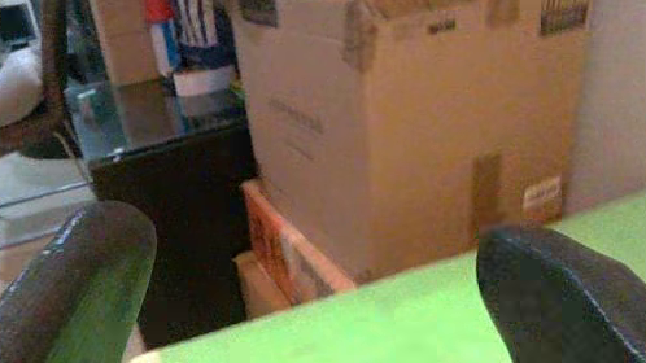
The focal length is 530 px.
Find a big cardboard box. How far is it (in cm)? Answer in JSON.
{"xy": [414, 101], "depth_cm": 52.5}
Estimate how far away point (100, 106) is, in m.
1.04
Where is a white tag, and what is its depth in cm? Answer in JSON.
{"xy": [544, 192], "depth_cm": 66.3}
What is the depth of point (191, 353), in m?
0.42
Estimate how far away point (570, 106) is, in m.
0.63
